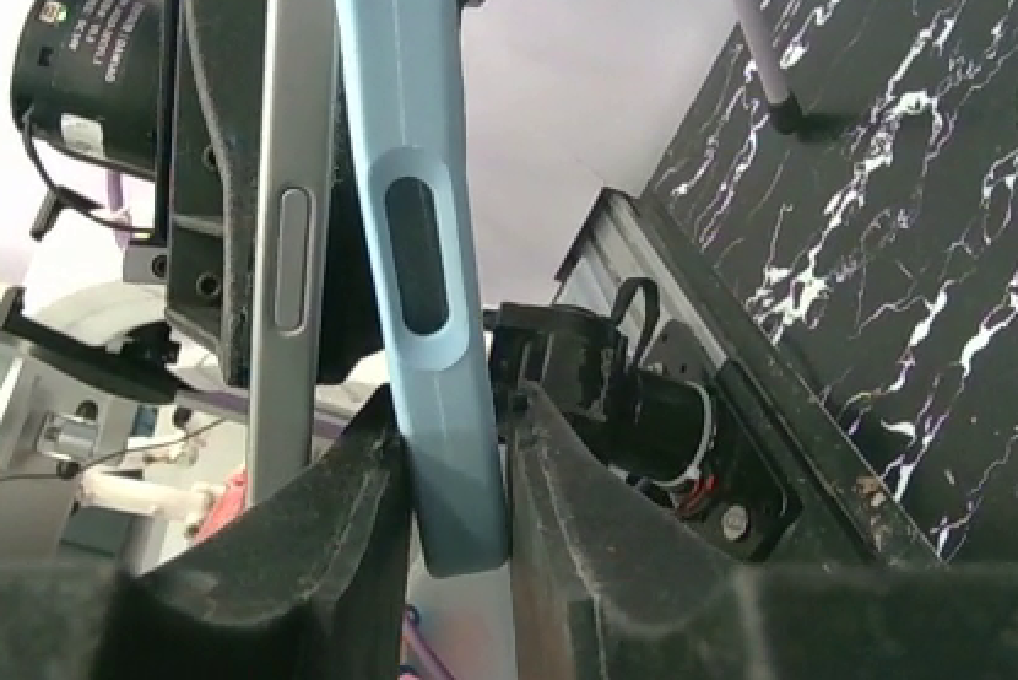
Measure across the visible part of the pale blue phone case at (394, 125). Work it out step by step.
Real span ≈ 1.1 cm
Endpoints: (351, 129), (461, 121)
Span in the image = √((461 - 351)² + (129 - 121)²) = 110 px
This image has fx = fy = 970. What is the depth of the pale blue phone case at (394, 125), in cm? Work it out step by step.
Depth = focal length × real span / span in the image = 970 × 1.1 / 110 = 9.7 cm
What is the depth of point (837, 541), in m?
0.457
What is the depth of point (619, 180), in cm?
83.1
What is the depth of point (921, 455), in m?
0.424
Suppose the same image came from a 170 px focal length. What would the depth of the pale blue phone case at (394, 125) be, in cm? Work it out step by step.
Depth = focal length × real span / span in the image = 170 × 1.1 / 110 = 1.7 cm
